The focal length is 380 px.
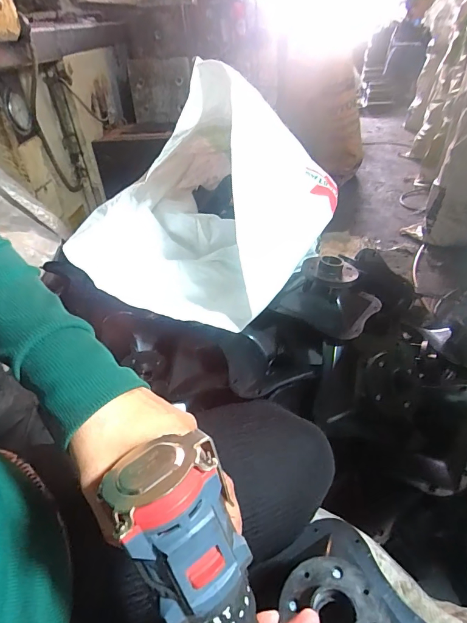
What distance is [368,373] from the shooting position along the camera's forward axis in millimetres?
586

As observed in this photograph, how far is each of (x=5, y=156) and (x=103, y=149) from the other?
409 millimetres

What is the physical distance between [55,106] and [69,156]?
6.29 inches

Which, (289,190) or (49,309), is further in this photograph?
(289,190)

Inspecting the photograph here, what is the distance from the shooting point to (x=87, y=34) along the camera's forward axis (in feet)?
4.932

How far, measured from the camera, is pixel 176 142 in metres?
0.608

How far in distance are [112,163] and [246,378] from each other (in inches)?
45.62

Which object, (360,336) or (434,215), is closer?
(360,336)

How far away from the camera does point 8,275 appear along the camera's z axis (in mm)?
297

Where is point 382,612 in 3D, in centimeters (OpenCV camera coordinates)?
(13.6, 27.6, 34.9)

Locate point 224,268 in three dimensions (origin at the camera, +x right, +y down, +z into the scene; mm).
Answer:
(-17, -82, 730)

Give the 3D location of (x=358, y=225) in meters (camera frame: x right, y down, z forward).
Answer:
(0.608, -0.418, 1.852)

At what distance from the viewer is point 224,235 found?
2.394 ft

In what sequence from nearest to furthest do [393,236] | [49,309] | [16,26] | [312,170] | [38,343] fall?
[38,343] → [49,309] → [312,170] → [16,26] → [393,236]

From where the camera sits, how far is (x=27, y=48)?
3.477 ft

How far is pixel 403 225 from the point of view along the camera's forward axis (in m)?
1.699

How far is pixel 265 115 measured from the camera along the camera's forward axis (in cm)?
57.4

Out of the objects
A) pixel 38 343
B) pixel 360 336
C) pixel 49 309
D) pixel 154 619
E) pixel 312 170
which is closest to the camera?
pixel 38 343

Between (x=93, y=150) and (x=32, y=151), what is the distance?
32.1 cm

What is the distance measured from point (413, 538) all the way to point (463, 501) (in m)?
0.118

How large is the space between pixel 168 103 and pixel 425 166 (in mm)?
1573

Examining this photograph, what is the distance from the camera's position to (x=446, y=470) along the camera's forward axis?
1.860 ft

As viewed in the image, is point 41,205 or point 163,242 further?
point 41,205
